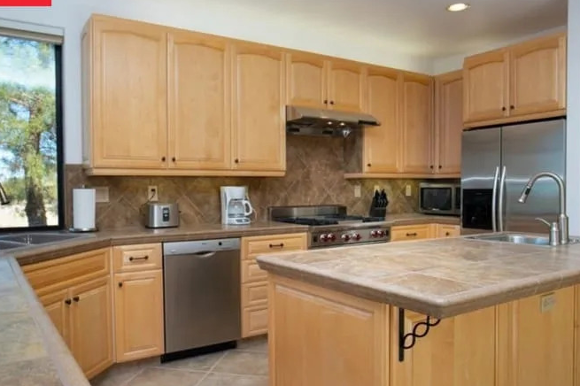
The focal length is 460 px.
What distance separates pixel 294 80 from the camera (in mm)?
3788

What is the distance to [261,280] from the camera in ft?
11.0

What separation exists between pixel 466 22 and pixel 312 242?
7.67 ft

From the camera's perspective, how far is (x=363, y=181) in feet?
15.4

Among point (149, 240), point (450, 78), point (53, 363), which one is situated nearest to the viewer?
point (53, 363)

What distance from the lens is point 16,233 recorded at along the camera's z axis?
9.82 feet

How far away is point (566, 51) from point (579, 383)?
2413mm

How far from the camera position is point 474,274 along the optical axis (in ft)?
5.25

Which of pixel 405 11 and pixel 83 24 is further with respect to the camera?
pixel 405 11

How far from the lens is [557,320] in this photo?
2.02 metres

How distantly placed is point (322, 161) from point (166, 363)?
229 centimetres

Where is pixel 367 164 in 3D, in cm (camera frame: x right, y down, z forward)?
(72, -27, 434)

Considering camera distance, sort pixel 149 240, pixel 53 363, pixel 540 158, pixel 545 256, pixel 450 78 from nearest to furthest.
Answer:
pixel 53 363 < pixel 545 256 < pixel 149 240 < pixel 540 158 < pixel 450 78

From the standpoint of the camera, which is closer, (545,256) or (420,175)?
(545,256)

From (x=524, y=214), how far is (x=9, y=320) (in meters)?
3.51

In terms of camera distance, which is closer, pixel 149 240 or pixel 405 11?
pixel 149 240

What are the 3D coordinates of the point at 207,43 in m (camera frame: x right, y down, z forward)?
(-0.61, -1.10, 3.35)

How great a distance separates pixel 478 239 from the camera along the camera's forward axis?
2.55m

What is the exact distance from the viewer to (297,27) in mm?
4127

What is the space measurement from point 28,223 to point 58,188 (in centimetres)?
31

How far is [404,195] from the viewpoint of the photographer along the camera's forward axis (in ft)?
16.4

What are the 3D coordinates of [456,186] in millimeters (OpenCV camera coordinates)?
(1651, -67, 4654)

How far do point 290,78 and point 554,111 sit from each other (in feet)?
6.56
